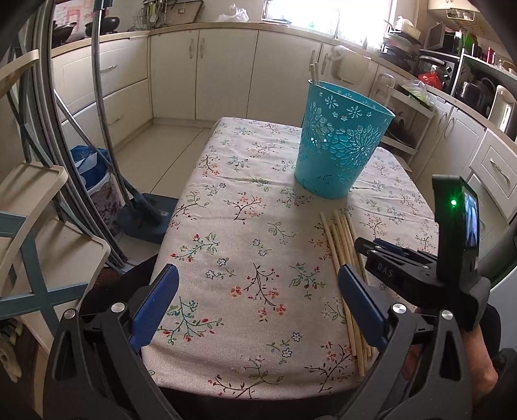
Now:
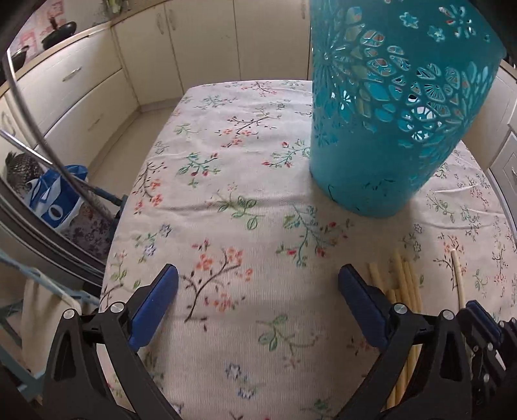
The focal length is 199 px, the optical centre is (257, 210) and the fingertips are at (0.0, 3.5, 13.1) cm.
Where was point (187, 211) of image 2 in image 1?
[233, 180]
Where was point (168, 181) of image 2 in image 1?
[221, 166]
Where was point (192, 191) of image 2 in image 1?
[236, 172]
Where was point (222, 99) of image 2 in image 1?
[247, 130]
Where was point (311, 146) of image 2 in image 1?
[296, 162]
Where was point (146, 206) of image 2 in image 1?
[210, 174]
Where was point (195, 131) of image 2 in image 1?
[233, 145]
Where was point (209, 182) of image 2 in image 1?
[244, 170]
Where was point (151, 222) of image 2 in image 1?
[214, 181]
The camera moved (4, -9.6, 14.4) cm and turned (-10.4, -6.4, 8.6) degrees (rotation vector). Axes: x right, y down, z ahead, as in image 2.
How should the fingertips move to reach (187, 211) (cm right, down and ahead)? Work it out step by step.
Match in image 1: (233, 180)
Lens distortion: small
Corrected for the turn = (233, 180) rotated by (10.4, 6.4, -8.6) degrees = (248, 145)
Disparity in y = 145 - 211 = -66 px
Pixels from centre = 145 - 210 = -65 px
Depth = (focal length * move down - pixels from centre * move ahead) / disparity = (199 * (-9.6) - (-65) * 14.4) / (-66) = (-1910.4 - (-936)) / (-66) = -974.4 / (-66) = 14.8 cm
Right of the camera ~ -5.4 cm
Down from the camera ~ 0.1 cm
Offset = (right, down, depth) - fingertips = (-5.4, 0.1, 14.8) - (0.0, 3.5, 13.1) = (-5.4, -3.4, 1.7) cm
Between the fingers? no
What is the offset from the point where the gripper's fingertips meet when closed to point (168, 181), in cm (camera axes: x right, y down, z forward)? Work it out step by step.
Match in image 1: (221, 166)
Lens distortion: too large to triangulate
Estimated depth ~ 16.1 cm
Right of the camera ~ -7.8 cm
Down from the camera ~ -2.5 cm
Offset = (right, down, depth) - fingertips = (-7.8, -2.5, 16.1) - (0.0, 3.5, 13.1) = (-7.8, -6.0, 3.0) cm
Between the fingers? no
